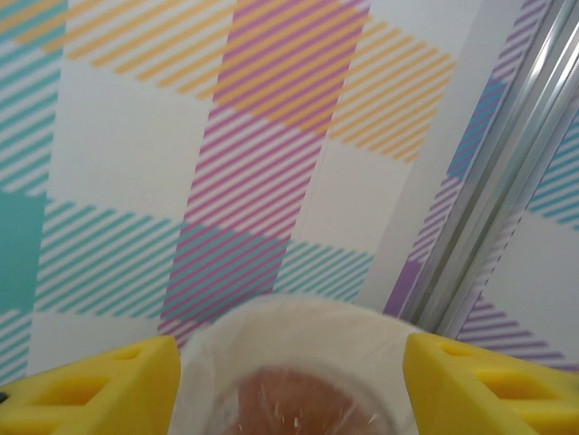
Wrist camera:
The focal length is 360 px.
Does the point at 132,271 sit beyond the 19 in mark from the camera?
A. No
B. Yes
A

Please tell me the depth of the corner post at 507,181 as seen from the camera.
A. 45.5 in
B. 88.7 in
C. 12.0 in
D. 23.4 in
C

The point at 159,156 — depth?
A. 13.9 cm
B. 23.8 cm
B

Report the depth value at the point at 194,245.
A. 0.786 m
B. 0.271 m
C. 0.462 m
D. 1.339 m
B

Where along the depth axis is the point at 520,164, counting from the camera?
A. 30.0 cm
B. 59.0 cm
A

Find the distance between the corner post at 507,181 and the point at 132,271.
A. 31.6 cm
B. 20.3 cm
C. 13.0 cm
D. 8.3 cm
A

